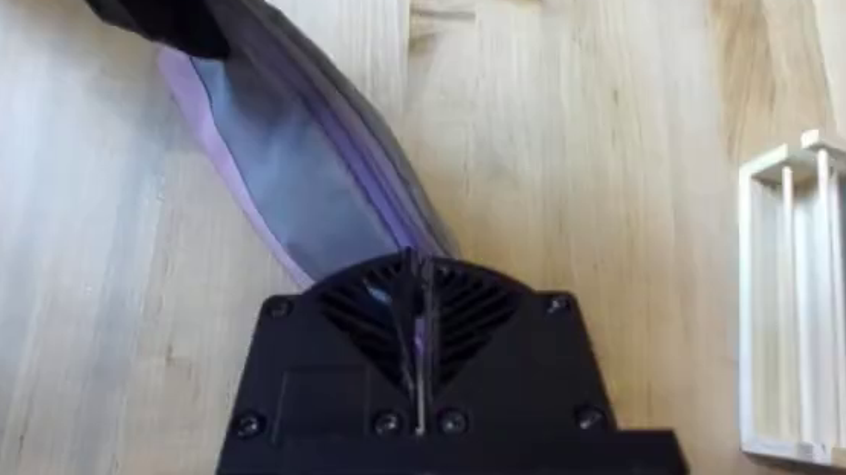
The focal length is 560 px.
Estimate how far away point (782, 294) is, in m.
0.357
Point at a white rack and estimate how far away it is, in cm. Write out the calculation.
Pixel: (816, 295)
Opposite edges: (790, 147), (817, 463)
Span in pixels = √((817 - 790)² + (463 - 147)²) = 317 px
Real span ≈ 18.3 cm
Distance = focal length · real span / span in pixels = 560 · 18.3 / 317 = 32.3 cm
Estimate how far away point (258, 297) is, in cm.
31.4
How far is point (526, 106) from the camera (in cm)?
37.6
